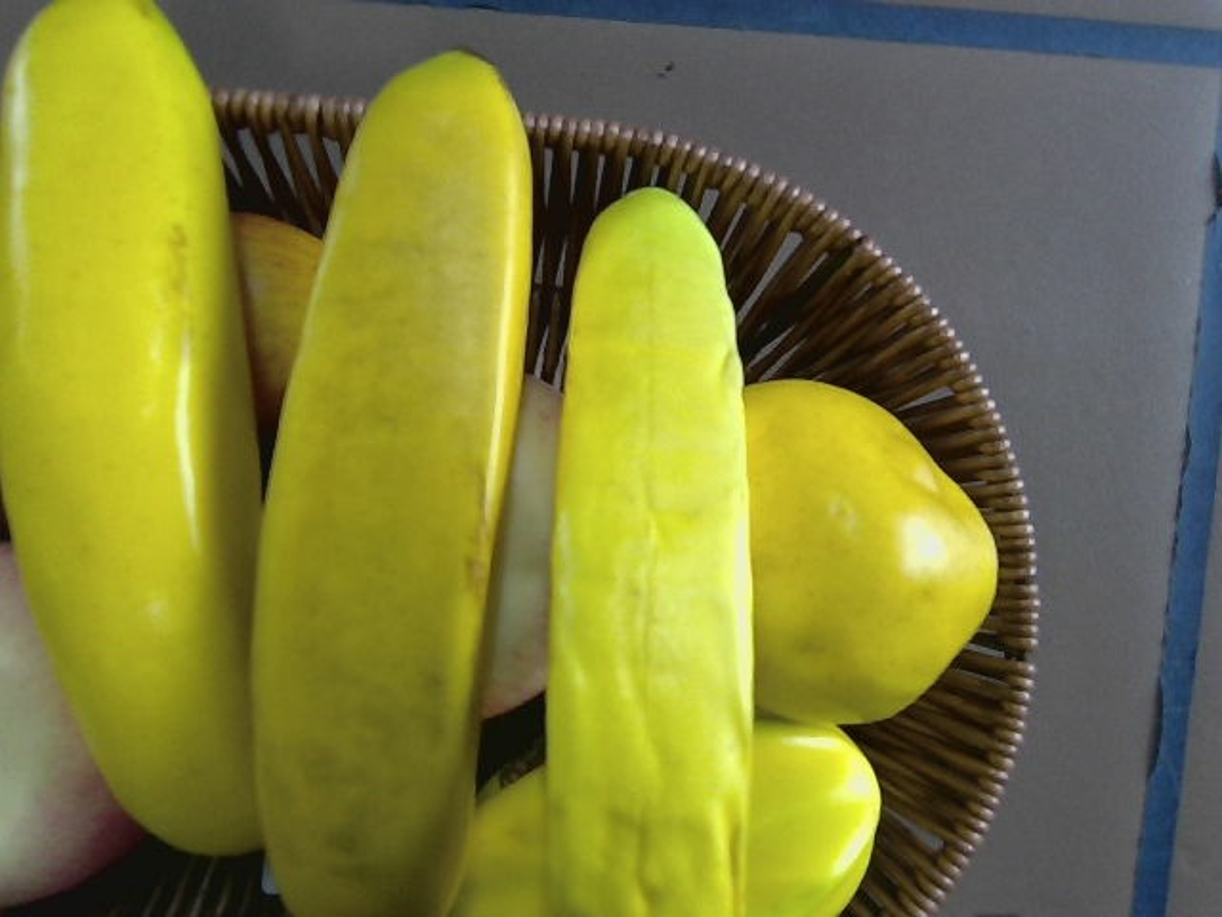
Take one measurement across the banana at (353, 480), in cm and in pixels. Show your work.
Real size ≈ 3.8 cm
Edge pixels: (272, 471), (500, 498)
Size in pixels = √((500 - 272)² + (498 - 471)²) = 230 px
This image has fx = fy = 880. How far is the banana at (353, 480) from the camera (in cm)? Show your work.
Depth = focal length · real size / size in pixels = 880 · 3.8 / 230 = 14.5 cm
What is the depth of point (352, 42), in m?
0.243
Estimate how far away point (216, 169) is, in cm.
17.7
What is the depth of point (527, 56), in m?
0.243
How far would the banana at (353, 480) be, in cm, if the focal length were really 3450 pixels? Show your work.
Depth = focal length · real size / size in pixels = 3450 · 3.8 / 230 = 57.0 cm
